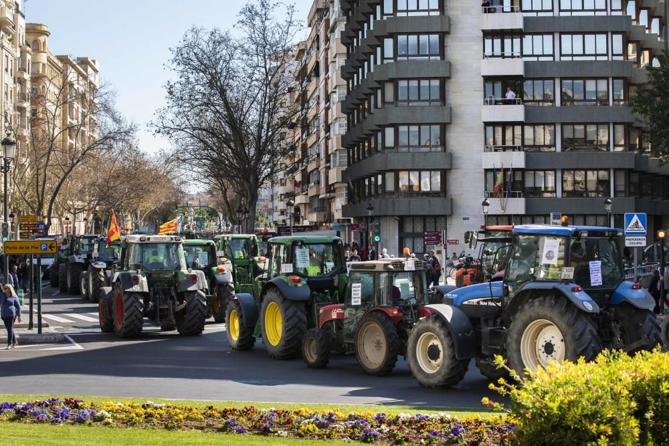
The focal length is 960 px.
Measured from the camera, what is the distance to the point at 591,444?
6680 millimetres

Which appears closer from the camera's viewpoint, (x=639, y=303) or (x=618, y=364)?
(x=618, y=364)

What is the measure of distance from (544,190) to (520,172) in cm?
200

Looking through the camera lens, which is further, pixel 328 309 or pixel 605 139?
pixel 605 139

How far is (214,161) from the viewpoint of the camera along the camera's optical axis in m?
61.7

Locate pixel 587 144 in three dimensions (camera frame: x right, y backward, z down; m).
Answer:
(16.16, -61.38, -5.04)

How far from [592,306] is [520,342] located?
122 centimetres

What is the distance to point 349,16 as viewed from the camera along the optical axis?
242ft

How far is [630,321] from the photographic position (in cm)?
1434

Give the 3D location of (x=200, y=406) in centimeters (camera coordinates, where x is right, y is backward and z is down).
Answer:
(-179, -1287, 246)

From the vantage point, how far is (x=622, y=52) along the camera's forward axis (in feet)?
202

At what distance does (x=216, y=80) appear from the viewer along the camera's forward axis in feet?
194

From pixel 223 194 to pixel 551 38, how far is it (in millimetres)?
30441

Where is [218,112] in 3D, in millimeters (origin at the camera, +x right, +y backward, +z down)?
(-7263, -60188, -6949)

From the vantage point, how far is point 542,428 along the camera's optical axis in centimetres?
686

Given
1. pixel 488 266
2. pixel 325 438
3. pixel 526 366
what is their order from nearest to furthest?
pixel 325 438 < pixel 526 366 < pixel 488 266

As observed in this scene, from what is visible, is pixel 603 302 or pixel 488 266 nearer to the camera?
pixel 603 302

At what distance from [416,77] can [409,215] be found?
28.9 ft

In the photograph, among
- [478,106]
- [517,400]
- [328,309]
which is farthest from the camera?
[478,106]

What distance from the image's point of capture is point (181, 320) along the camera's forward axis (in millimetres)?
24922

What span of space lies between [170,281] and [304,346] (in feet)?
25.0

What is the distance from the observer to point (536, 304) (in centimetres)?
1395

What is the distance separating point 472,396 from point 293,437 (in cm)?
491
